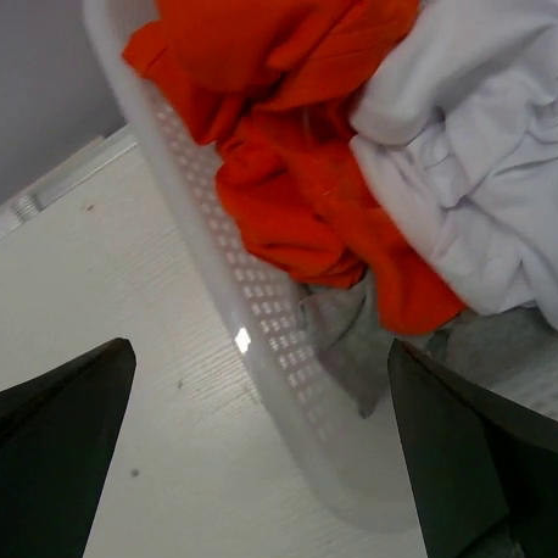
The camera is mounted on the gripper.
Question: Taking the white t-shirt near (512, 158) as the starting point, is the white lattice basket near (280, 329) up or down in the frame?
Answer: Down.

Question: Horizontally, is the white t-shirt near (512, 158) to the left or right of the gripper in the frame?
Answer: Right.

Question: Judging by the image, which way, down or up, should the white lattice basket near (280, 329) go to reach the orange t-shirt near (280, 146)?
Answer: Up.

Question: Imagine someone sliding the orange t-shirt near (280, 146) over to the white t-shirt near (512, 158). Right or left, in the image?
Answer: Right.

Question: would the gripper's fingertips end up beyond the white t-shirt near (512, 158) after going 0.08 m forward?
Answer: No.

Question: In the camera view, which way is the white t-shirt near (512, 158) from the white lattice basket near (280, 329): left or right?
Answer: Right.

